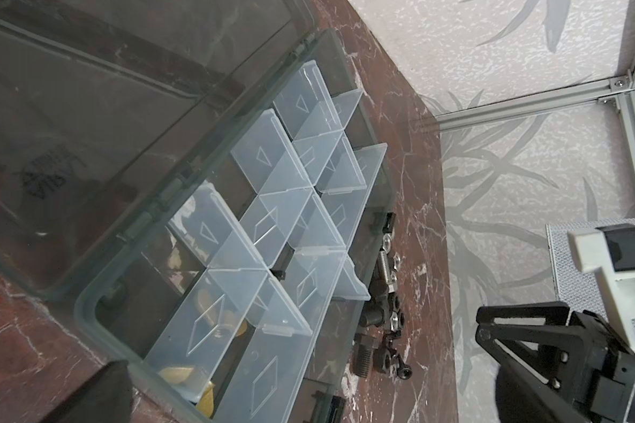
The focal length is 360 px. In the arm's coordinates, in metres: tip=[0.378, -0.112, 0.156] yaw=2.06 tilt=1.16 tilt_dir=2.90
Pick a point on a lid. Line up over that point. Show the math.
Lid: at (48, 13)
Spot straight below the gripper: (53, 344)
Error right in the image ~ -0.032 m
Error up in the image ~ 0.149 m
Image right, in the arm's axes = (cos(yaw), sin(yaw)) = (cos(2.06), sin(2.06)) = (-0.470, 0.883)
Image up, in the arm's axes = (-sin(yaw), cos(yaw)) = (-0.883, -0.470)
Move = error right * image right + error up * image up = -0.032 * (-0.470, 0.883) + 0.149 * (-0.883, -0.470) = (-0.117, -0.098) m
Target = tip + move = (0.378, -0.112) + (-0.117, -0.098) = (0.261, -0.210) m
Distance to move = sqrt((-0.117)**2 + (-0.098)**2) = 0.153 m
Lined up before the move (within 0.02 m)? 0.153 >= 0.02, so no
